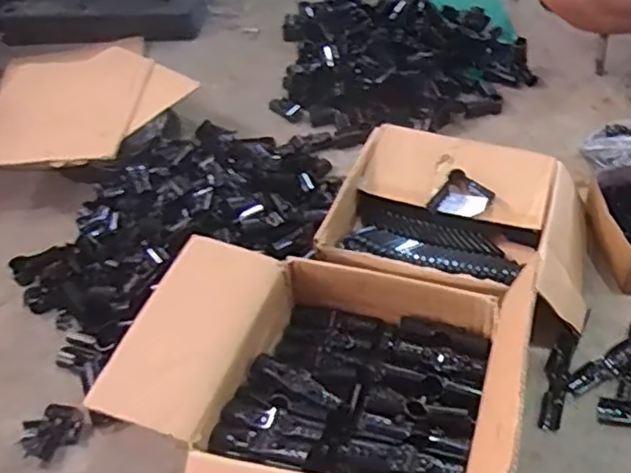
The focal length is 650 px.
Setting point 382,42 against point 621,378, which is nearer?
point 621,378

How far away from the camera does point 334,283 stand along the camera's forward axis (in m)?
0.962

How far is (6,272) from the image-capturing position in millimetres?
1153

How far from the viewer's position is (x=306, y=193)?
45.57 inches

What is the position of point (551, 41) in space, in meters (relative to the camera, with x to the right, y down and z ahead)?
(0.573, -0.475, 1.480)

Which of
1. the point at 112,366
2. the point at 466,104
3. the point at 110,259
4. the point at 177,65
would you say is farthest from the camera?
the point at 177,65

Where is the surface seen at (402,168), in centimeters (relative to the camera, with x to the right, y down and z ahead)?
(15.2, -11.7, 109.6)

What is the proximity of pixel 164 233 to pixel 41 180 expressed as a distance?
13.22 inches

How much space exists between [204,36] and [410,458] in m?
1.199

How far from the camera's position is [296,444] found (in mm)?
801

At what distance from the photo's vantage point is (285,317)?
97.7cm

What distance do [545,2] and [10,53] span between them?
1.227m

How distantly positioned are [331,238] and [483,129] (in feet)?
1.625

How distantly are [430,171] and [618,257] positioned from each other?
1.135 ft

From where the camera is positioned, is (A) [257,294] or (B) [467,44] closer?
(A) [257,294]

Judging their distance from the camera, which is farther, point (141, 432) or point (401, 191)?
point (401, 191)

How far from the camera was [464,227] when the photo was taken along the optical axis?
101.5 cm

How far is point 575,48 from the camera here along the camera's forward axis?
4.691ft

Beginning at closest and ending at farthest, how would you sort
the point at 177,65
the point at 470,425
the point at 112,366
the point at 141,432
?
1. the point at 470,425
2. the point at 112,366
3. the point at 141,432
4. the point at 177,65

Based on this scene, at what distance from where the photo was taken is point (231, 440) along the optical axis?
0.838 m

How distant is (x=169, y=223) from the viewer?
1094mm

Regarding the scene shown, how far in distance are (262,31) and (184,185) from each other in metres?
0.584

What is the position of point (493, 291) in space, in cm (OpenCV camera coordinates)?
(24.4, 7.6, 85.9)
